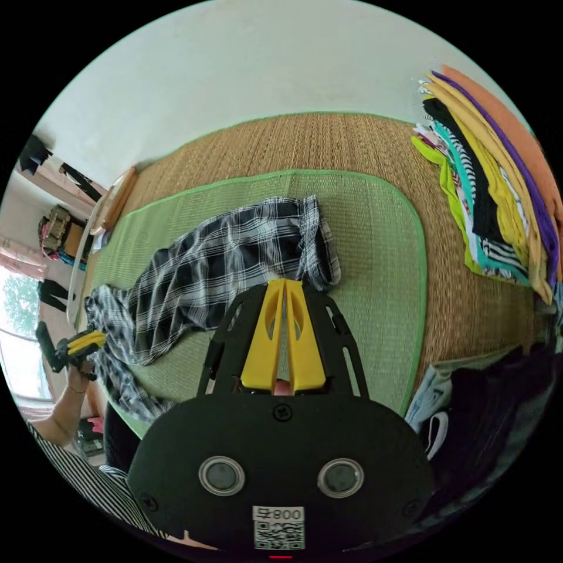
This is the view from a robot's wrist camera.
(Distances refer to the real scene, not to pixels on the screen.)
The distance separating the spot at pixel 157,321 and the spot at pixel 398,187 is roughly 20.0 inches.
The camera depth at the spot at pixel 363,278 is 8.0 inches.
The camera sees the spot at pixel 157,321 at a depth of 10.5 inches.
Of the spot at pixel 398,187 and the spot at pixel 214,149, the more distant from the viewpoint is the spot at pixel 214,149.
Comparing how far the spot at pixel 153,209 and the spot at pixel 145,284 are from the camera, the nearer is the spot at pixel 145,284.
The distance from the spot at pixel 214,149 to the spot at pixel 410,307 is 22.9 inches.
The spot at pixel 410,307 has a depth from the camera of 7.1 inches.
